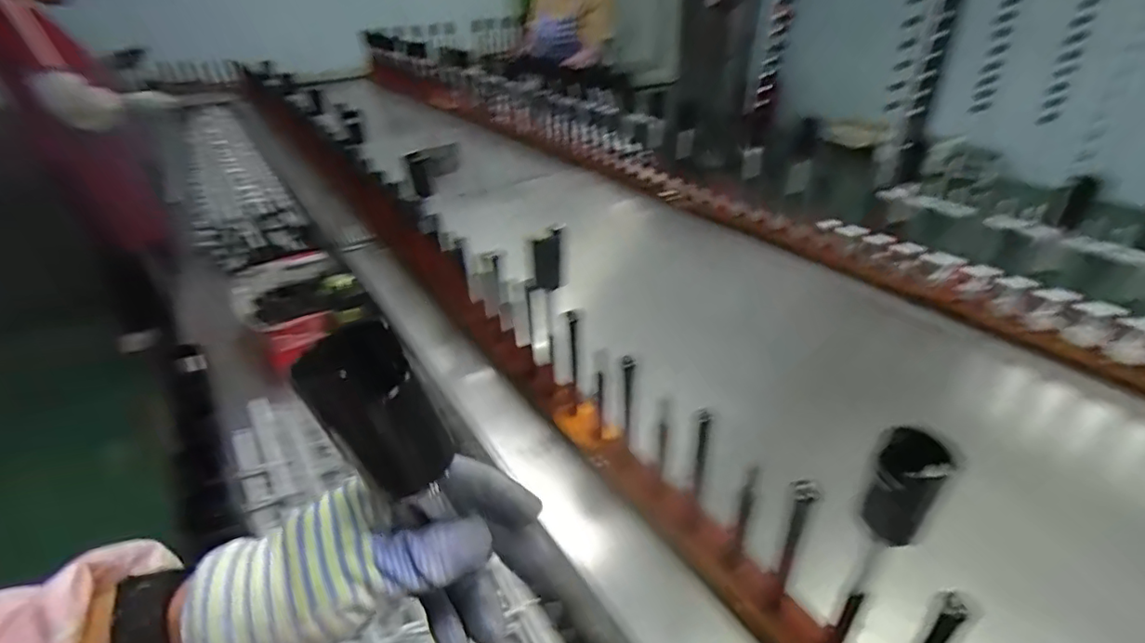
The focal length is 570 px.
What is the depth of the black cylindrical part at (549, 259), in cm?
64.9
